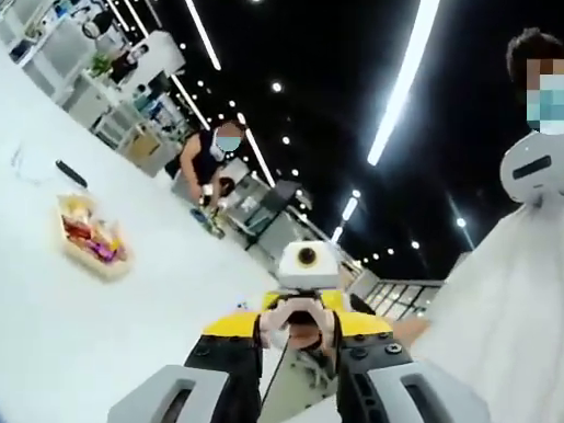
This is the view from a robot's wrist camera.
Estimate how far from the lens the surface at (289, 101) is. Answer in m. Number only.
3.76
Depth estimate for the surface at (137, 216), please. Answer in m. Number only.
0.67
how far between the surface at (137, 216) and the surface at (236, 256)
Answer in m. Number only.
0.89
